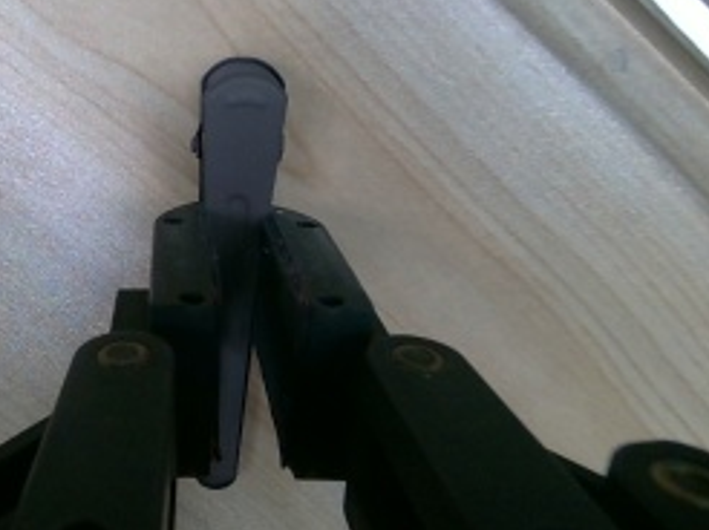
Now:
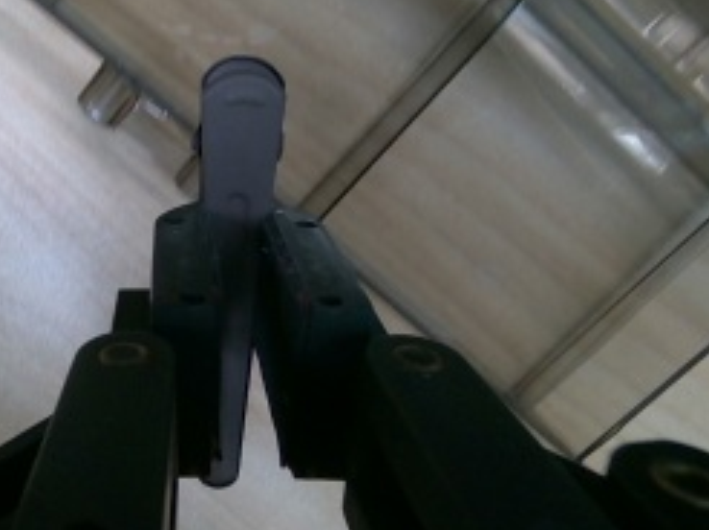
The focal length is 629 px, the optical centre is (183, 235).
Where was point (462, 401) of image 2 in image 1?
on the gripper
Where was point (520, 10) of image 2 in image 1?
out of view
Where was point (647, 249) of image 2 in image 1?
out of view
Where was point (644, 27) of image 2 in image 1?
out of view
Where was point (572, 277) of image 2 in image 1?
out of view
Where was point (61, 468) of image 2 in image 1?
on the gripper
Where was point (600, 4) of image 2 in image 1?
out of view
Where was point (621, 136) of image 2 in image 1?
out of view
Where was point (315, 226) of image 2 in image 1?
on the gripper
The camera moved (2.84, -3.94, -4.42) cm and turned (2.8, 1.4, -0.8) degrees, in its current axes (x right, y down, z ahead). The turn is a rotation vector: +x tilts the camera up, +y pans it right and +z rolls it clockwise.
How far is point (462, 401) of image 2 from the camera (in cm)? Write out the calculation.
Match in image 1: it moves with the camera, so can't triangulate
Depth ≈ 6.3 cm
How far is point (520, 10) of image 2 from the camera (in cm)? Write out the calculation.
Match in image 1: out of view, so can't triangulate
Depth ≈ 13.5 cm
